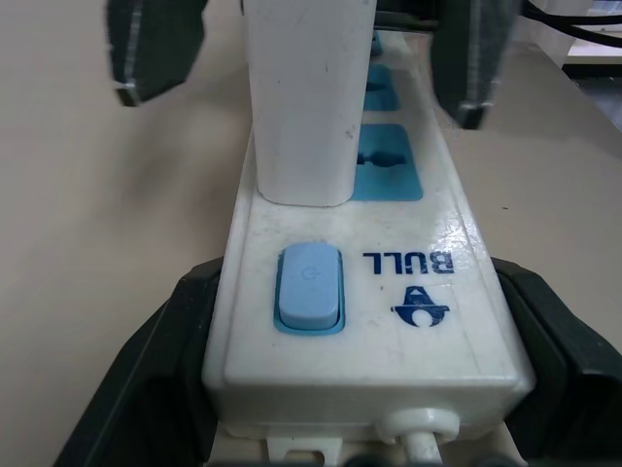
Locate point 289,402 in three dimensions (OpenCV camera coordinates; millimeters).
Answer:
(-4, 29, 67)

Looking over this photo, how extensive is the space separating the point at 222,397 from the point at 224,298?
0.017m

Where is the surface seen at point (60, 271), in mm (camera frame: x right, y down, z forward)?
(-67, 10, 102)

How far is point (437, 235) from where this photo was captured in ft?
0.272

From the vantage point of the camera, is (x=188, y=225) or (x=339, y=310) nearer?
(x=339, y=310)

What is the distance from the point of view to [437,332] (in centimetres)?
6.8

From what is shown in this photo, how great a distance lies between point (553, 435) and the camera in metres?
0.063

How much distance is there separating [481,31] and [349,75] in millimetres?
24

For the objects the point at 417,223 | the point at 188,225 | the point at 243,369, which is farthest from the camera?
the point at 188,225

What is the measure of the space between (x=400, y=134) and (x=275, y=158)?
0.042m

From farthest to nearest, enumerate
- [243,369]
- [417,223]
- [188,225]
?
[188,225] > [417,223] > [243,369]

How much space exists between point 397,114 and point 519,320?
0.222ft

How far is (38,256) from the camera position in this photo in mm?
105

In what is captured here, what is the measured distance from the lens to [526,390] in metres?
0.064

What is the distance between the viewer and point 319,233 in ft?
0.272

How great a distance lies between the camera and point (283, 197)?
88mm

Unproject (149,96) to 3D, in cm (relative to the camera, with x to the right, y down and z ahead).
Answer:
(-3.2, -2.8, 7.6)

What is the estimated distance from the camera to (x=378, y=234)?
8.3 centimetres

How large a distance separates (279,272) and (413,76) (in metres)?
0.090

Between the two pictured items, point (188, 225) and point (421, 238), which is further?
point (188, 225)

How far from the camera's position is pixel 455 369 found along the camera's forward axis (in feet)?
0.210

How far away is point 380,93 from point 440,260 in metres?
0.065
